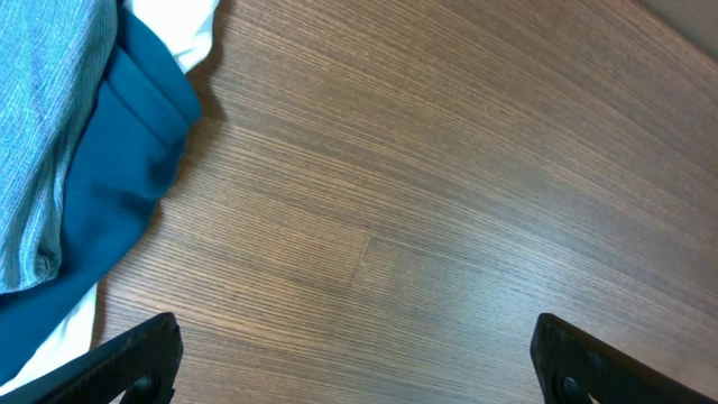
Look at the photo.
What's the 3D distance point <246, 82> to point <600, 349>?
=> That's roughly 241 mm.
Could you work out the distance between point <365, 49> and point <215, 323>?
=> They're about 222 mm apart.
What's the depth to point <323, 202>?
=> It's about 266 mm away.
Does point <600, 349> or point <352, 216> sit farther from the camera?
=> Point <352, 216> is deeper.
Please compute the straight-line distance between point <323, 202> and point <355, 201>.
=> ~24 mm
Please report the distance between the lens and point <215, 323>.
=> Roughly 251 mm from the viewpoint.
